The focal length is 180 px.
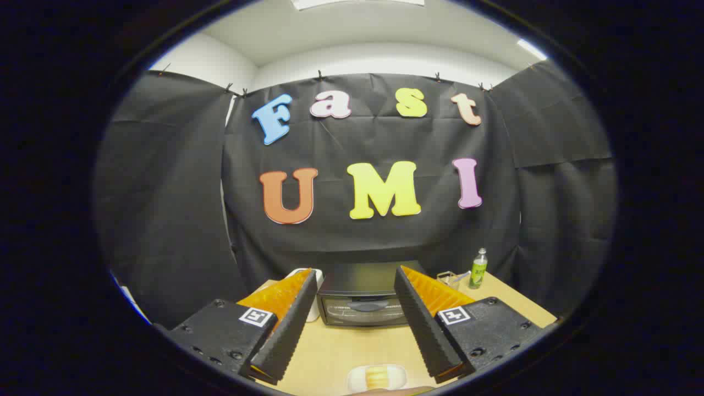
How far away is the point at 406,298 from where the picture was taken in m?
0.106

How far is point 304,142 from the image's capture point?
2.975 feet

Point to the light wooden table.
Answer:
(341, 352)

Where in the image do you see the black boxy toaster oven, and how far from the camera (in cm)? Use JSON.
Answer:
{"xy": [363, 300], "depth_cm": 40.9}

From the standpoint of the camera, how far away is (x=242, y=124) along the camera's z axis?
35.17 inches

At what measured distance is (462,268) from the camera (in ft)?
2.731

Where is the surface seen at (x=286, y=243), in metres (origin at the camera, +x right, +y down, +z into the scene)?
(-0.349, 0.218, 0.835)

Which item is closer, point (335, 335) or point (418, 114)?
point (335, 335)

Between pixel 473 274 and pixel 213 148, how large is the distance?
4.915ft

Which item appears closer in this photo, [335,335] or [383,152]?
[335,335]

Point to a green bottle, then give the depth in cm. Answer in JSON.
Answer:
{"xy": [478, 268], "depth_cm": 54.4}

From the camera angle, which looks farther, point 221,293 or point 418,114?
point 418,114

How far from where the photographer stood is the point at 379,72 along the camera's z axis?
93.3 centimetres

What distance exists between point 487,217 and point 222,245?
1.494 meters

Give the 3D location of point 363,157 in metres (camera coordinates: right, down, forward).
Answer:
(0.040, -0.287, 0.908)

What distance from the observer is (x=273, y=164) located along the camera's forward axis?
0.892 meters

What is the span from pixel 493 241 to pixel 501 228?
0.346ft

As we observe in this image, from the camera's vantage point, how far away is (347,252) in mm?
829

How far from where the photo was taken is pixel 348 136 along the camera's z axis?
91.1cm

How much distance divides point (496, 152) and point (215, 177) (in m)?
1.692
